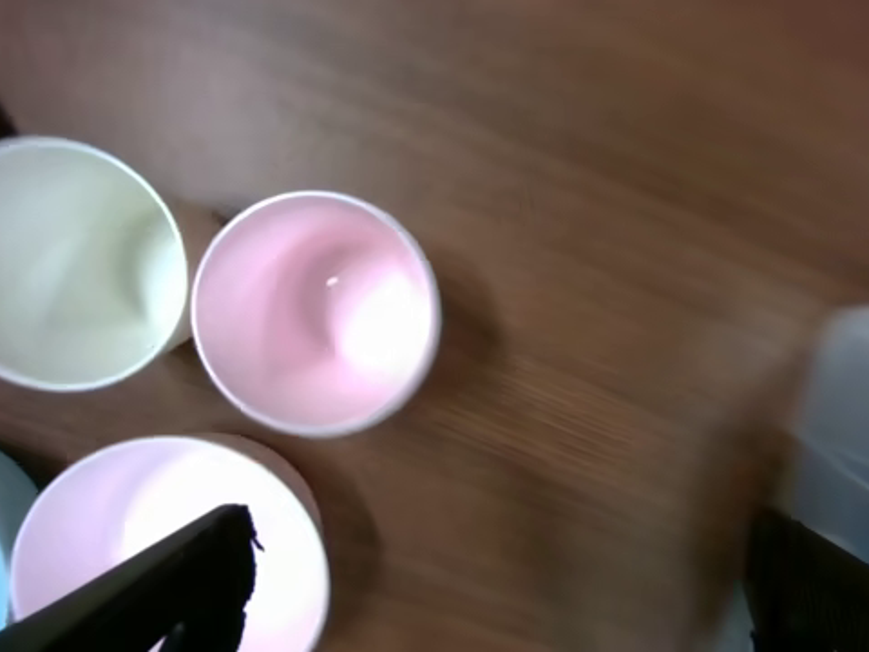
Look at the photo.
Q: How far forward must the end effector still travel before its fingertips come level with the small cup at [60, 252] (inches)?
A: approximately 5.4 in
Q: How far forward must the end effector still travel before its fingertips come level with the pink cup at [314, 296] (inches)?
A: approximately 6.8 in
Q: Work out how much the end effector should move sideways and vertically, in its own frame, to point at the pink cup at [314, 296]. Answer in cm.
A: left 8.4 cm, down 3.1 cm
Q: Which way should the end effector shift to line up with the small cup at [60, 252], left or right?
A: left
